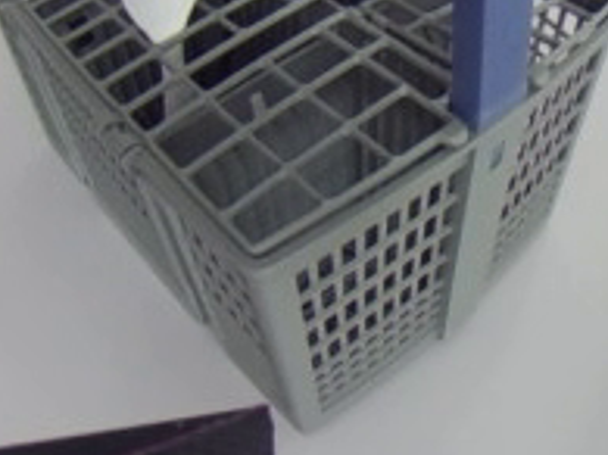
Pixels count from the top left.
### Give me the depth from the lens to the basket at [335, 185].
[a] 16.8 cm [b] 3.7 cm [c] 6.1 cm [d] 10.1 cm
a

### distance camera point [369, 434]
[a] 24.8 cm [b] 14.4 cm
a

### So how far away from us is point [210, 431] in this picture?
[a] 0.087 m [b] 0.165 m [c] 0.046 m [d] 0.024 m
a

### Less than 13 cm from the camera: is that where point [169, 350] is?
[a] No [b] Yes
a

